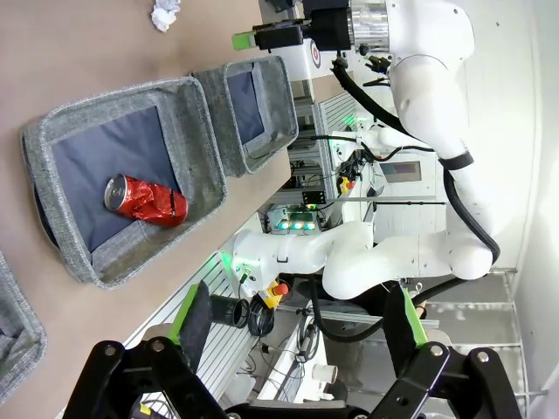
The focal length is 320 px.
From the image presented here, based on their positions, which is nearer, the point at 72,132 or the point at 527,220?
the point at 72,132

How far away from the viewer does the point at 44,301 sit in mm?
338

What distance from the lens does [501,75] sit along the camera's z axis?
6.688 feet

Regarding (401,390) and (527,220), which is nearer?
(401,390)

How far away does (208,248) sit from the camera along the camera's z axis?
0.728m

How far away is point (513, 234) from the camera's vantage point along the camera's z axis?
262.6cm

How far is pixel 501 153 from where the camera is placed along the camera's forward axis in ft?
7.684

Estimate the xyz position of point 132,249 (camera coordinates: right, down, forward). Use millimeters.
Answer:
(-225, 53, 469)

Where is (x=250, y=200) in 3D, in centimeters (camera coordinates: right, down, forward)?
(-6.6, -4.4, 87.8)

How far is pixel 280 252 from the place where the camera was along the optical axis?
0.904m

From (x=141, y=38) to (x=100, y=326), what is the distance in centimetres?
53.8

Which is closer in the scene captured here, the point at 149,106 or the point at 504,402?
the point at 504,402

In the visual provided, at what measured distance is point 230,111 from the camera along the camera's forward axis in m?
0.553

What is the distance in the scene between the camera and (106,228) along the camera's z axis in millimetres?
454

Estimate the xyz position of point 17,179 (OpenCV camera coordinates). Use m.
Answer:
(-0.326, -0.047, 0.308)

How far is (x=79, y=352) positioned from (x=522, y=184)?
11.084 feet

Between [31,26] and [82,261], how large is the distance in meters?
0.350

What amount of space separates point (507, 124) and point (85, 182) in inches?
120.86

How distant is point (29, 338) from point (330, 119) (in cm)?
165.1

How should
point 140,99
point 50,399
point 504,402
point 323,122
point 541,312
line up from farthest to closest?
point 541,312
point 323,122
point 140,99
point 50,399
point 504,402

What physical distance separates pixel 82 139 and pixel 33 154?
0.410 ft

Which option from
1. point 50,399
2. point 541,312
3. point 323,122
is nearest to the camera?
point 50,399

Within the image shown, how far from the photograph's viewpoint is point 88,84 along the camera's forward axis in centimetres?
41.8
